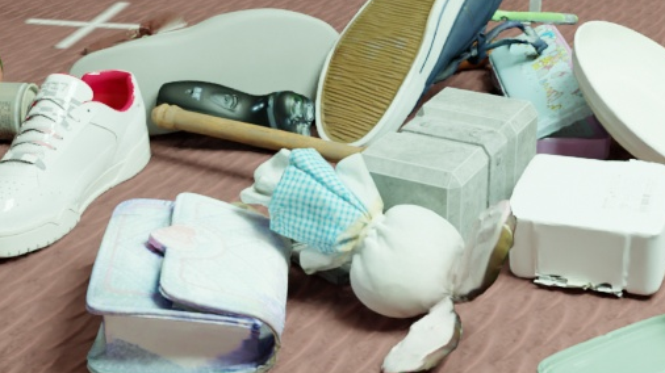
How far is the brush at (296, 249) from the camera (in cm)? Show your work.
Edge pixels: (233, 202), (350, 267)
Physical size across the line of sight ≈ 10.0 cm
Size in the image = √((350 − 233)² + (267 − 202)²) = 134 px
Focal length ≈ 1210 px
Depth = focal length × physical size ÷ size in the image = 1210 × 10.0 ÷ 134 = 90.3 cm
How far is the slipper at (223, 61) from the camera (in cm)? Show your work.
Edge pixels: (70, 67), (314, 113)
Physical size across the line of sight ≈ 23.4 cm
Size in the image = √((314 − 70)² + (113 − 67)²) = 248 px
Depth = focal length × physical size ÷ size in the image = 1210 × 23.4 ÷ 248 = 114.2 cm
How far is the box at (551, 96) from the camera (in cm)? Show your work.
Edge pixels: (515, 21), (572, 156)
Physical size across the line of sight ≈ 13.5 cm
Size in the image = √((572 − 515)² + (156 − 21)²) = 147 px
Depth = focal length × physical size ÷ size in the image = 1210 × 13.5 ÷ 147 = 111.1 cm
